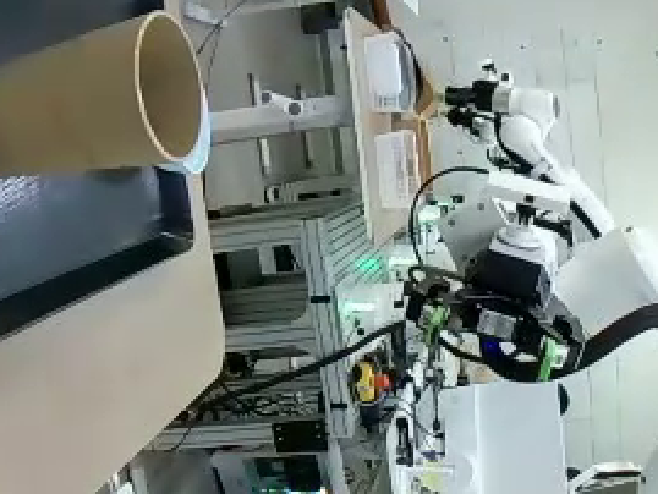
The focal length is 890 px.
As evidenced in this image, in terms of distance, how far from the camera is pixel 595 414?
181.66 inches

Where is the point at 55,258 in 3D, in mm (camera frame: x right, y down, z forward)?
(-210, 5, 662)

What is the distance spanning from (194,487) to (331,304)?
1.051 metres

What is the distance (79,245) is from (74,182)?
0.052 metres

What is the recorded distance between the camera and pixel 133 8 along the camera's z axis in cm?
83.5

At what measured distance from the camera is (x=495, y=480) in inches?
95.28

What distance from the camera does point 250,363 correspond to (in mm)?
2649

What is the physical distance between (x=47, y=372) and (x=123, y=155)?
226 millimetres

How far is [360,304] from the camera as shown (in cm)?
240.9

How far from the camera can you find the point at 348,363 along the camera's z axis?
2.382 meters

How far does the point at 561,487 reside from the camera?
94.07 inches

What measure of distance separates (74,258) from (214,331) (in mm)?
314

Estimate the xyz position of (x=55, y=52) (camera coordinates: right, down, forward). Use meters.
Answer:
(-0.156, -0.113, 0.485)

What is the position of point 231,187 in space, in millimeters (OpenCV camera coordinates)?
(-443, -275, 4005)

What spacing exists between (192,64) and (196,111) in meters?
0.029

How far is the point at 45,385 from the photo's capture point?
24.75 inches

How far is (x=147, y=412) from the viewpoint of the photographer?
79.3 cm
